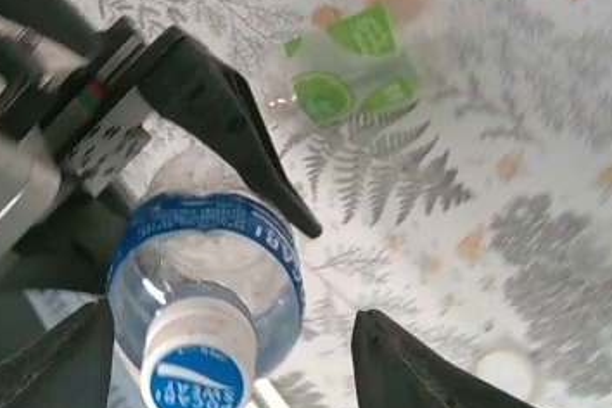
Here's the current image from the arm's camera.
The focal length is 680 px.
Of the two ends of the x-interval covering the whitish-blue cap at column 197, row 379 and the green-tinted bottle at column 351, row 64, which, right or left, is set by the whitish-blue cap at column 197, row 379?
(A) left
(B) right
A
If the gripper sweeps from the far left of the camera view to the far right, does it pass the green-tinted bottle at column 351, row 64 after or before passing its current position?
(A) before
(B) after
B
Cutting the print down the middle and keeping only the left piece, would you still have most of the whitish-blue cap at column 197, row 379?
(A) yes
(B) no
A
Does the whitish-blue cap at column 197, row 379 fall short of being as far from the camera as the green-tinted bottle at column 351, row 64?
(A) no
(B) yes
B
